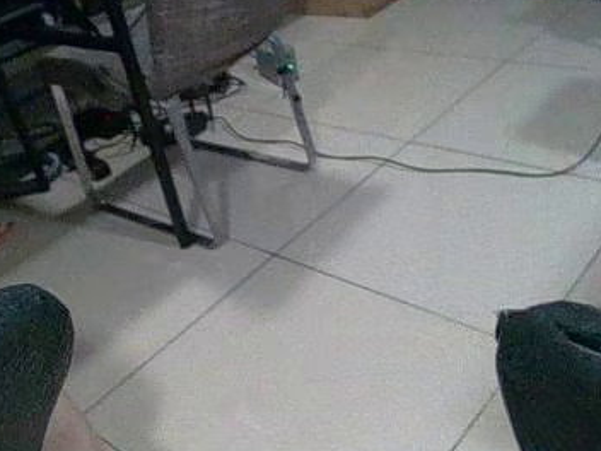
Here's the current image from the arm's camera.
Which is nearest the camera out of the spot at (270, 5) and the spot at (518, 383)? spot at (518, 383)
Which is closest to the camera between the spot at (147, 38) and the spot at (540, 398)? spot at (540, 398)
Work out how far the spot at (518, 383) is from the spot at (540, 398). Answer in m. 0.006
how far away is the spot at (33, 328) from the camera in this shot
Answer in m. 0.084
